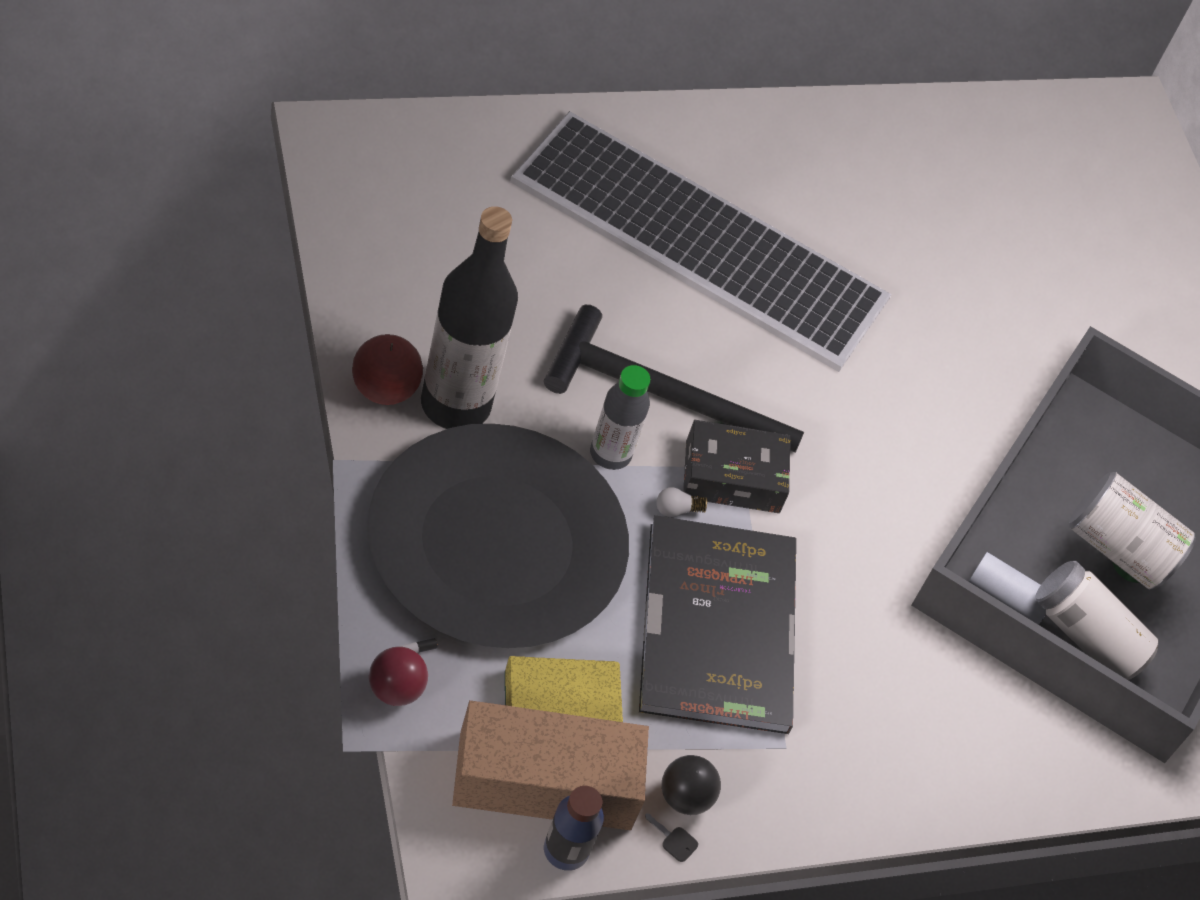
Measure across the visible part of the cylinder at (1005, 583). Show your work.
Real span ≈ 7.5 cm
Endpoints: (978, 567), (1041, 606)
Span in the image = √((1041 - 978)² + (606 - 567)²) = 74 px
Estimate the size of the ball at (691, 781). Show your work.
Real span ≈ 5.5 cm
Endpoints: (691, 755), (691, 814)
Span in the image = 814 - 755 = 59 px
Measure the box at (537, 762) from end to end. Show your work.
Real span ≈ 17.6 cm
Endpoints: (458, 752), (645, 778)
Span in the image = √((645 - 458)² + (778 - 752)²) = 189 px
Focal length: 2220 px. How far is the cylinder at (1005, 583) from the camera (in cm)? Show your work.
Depth = focal length × real span / span in the image = 2220 × 7.5 / 74 = 225.0 cm
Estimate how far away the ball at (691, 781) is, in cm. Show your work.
Depth = focal length × real span / span in the image = 2220 × 5.5 / 59 = 206.9 cm
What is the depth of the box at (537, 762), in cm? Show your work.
Depth = focal length × real span / span in the image = 2220 × 17.6 / 189 = 206.7 cm
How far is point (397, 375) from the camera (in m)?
2.28
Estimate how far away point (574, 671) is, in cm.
215.4
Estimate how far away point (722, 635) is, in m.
2.22
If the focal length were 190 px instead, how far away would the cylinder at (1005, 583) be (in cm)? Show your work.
Depth = focal length × real span / span in the image = 190 × 7.5 / 74 = 19.3 cm
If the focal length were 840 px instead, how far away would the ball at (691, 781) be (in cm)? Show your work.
Depth = focal length × real span / span in the image = 840 × 5.5 / 59 = 78.3 cm
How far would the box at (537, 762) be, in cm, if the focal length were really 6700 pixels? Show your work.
Depth = focal length × real span / span in the image = 6700 × 17.6 / 189 = 623.9 cm
